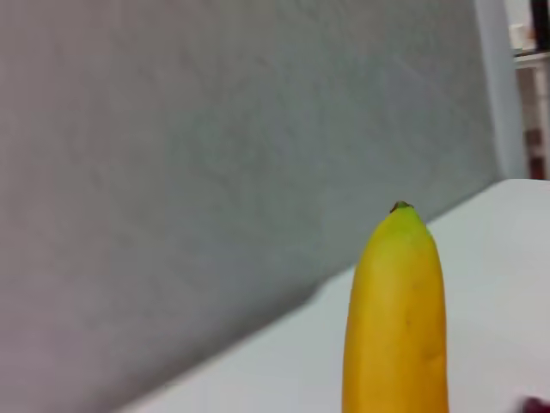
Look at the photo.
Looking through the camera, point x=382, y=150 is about 74.0 cm away.
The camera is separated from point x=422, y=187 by 80.1 cm.
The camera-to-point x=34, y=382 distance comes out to 51.8 cm.
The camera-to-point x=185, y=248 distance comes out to 57.5 cm.
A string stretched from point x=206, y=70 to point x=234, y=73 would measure 3.6 cm.
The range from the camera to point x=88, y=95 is 48.8 cm.
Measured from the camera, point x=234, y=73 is 58.1 cm away.
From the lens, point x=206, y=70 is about 55.8 cm away.
